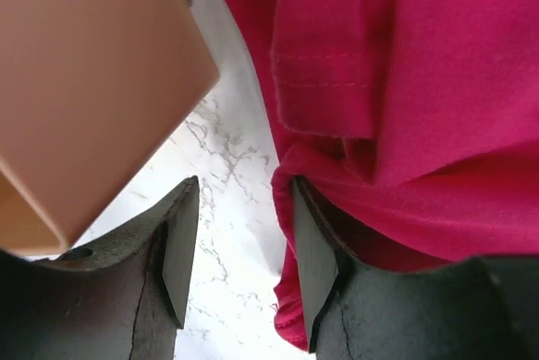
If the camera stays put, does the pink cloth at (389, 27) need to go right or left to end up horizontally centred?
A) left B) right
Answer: A)
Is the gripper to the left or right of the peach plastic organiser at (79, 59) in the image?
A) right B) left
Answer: A)
